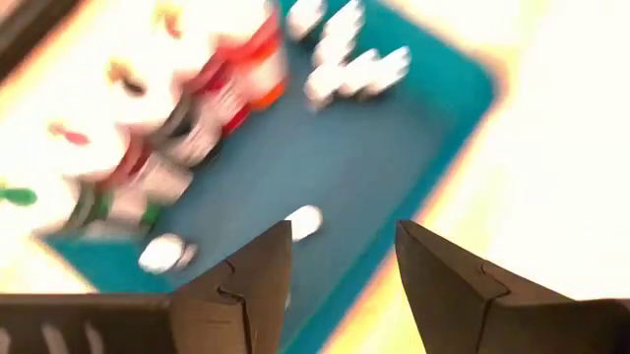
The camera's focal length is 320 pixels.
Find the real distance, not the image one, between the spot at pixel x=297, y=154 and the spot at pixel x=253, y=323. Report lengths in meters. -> 0.188 m
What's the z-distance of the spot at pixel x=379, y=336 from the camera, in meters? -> 0.223 m
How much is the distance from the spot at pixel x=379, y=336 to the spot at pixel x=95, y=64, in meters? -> 0.309 m
